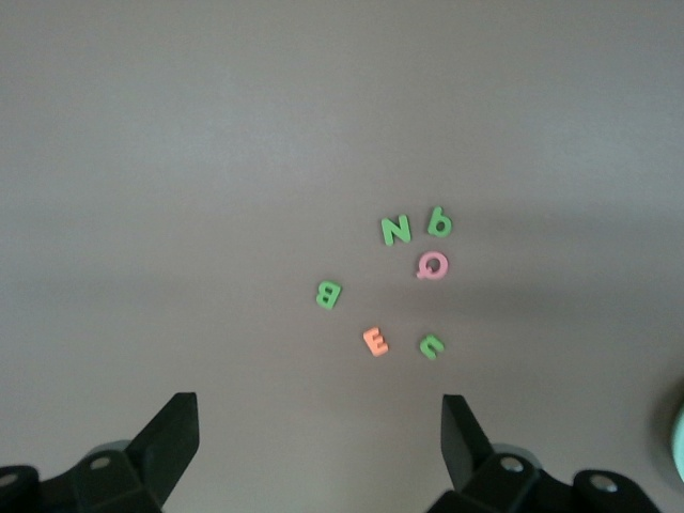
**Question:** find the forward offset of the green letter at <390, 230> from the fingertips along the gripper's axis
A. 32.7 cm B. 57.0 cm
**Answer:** A

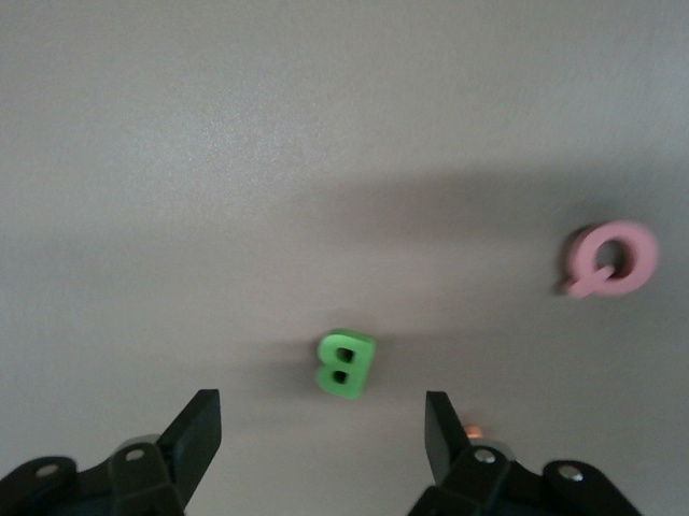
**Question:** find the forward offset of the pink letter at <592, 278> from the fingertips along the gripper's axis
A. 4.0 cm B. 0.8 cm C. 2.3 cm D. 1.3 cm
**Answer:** C

